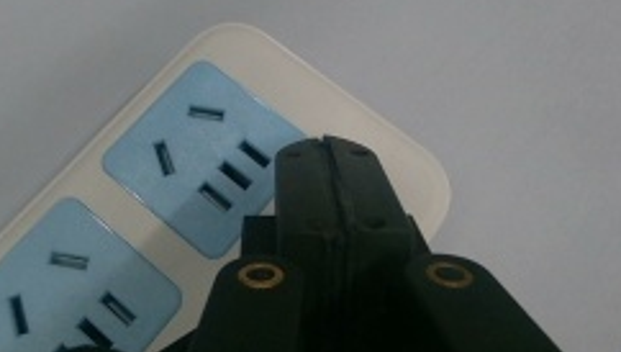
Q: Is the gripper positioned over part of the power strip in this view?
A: Yes, it is.
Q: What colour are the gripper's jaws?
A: The gripper's jaws are black.
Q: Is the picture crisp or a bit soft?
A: A bit soft and grainy.
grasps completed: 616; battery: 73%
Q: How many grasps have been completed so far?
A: 616 grasps have been completed.
Q: Any idea how far the point at (447, 39) is from the cream power strip at (309, 93)?
A: The straight-line distance between the point at (447, 39) and the cream power strip at (309, 93) is 0.062 m.
Q: Estimate the distance between the camera and the point at (447, 39).
A: Relative to the camera, the point at (447, 39) sits at a depth of 0.167 m.
Q: Compare the depth of the point at (178, 278) and the point at (527, 73); which is closer to the camera?
A: In this photo, of the point at (178, 278) and the point at (527, 73), the one closer to the camera is the point at (178, 278).
Q: Of the point at (327, 260) and the cream power strip at (309, 93), is the latter farther from the camera? Write 1 for yes and 0 for no.
A: 1
